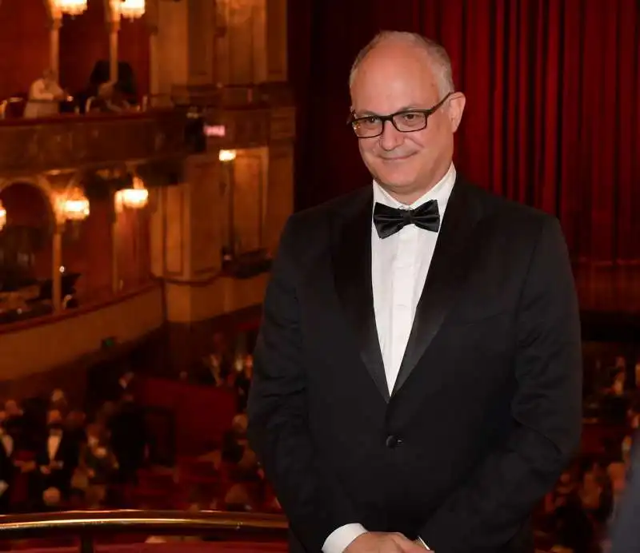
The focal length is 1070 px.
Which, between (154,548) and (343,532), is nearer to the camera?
(343,532)

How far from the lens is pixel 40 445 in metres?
7.47

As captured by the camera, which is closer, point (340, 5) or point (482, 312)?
point (482, 312)

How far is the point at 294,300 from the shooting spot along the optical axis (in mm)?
1917

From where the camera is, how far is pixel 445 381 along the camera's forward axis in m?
1.80

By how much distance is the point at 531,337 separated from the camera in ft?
5.79

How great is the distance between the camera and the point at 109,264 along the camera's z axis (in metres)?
12.0

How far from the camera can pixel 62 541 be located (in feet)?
18.7

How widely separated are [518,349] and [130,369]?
9.43m

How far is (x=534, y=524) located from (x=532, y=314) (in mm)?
4363

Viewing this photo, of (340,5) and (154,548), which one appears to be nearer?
(154,548)

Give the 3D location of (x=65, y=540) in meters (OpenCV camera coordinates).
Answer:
(-1.33, 1.38, 5.57)

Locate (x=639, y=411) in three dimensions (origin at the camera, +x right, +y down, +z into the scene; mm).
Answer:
(2254, 956, 7543)

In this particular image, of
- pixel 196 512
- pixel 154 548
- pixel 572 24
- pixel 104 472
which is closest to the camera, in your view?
pixel 196 512

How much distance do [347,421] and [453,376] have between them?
0.20 m

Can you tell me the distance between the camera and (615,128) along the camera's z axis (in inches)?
524

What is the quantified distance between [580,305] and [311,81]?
4.50 meters

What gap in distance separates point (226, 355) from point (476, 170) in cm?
481

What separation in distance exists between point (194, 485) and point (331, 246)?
4928mm

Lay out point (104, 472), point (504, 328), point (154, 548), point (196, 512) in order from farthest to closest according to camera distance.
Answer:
point (104, 472)
point (154, 548)
point (196, 512)
point (504, 328)

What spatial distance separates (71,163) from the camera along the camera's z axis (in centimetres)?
1020

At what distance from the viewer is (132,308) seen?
11219 mm

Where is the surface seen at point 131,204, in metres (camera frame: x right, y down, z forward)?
(-1.94, -0.75, 11.03)
